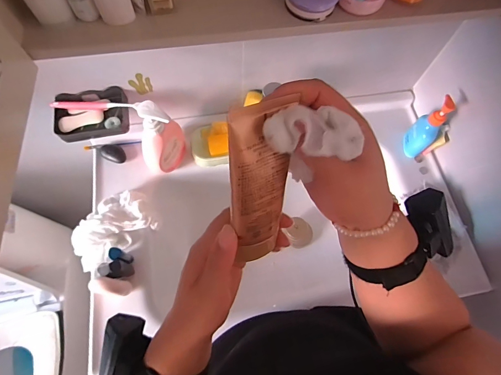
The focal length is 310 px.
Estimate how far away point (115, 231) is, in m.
0.618
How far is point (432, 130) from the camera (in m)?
0.696
